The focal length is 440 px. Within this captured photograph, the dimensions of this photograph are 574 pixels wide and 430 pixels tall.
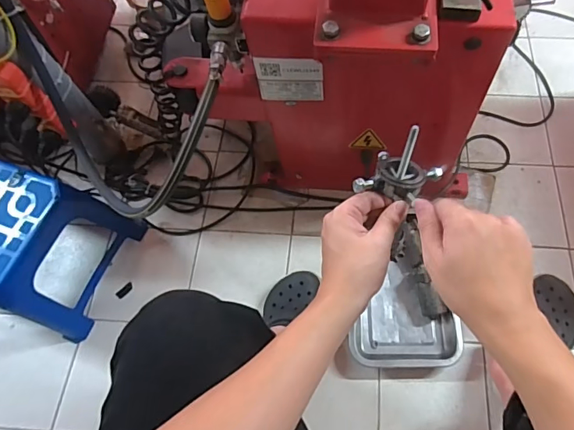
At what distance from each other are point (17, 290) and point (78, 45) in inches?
24.40

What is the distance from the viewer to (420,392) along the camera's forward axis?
33.94 inches

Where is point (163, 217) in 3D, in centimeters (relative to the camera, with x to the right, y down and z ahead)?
(-27.9, 0.1, 105.9)

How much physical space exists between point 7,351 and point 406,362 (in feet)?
2.662

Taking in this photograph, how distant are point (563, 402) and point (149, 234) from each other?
0.909 metres

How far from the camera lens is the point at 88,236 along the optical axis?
3.548ft

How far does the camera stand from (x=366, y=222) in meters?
0.431

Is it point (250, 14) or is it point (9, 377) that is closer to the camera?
point (250, 14)

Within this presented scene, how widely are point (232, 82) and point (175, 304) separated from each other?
0.439 m

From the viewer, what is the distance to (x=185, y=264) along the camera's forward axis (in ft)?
3.345

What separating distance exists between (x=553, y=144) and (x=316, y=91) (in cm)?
69.6

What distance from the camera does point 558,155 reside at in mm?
1001

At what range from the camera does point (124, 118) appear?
3.534 ft

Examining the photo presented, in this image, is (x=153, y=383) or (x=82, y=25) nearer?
(x=153, y=383)

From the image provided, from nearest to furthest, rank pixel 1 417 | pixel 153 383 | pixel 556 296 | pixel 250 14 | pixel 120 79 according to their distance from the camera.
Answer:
pixel 153 383 → pixel 250 14 → pixel 556 296 → pixel 1 417 → pixel 120 79

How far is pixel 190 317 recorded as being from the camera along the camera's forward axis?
1.313ft

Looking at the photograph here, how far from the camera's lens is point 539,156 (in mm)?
1003

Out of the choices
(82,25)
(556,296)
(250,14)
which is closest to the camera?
(250,14)

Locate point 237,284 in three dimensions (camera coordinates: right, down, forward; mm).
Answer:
(-101, 143, 980)

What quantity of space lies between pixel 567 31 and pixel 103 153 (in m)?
1.284

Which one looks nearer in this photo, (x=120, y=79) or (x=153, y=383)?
(x=153, y=383)

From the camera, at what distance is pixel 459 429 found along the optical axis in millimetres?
832

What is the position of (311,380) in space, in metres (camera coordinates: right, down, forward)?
(0.021, 0.126, 0.358)
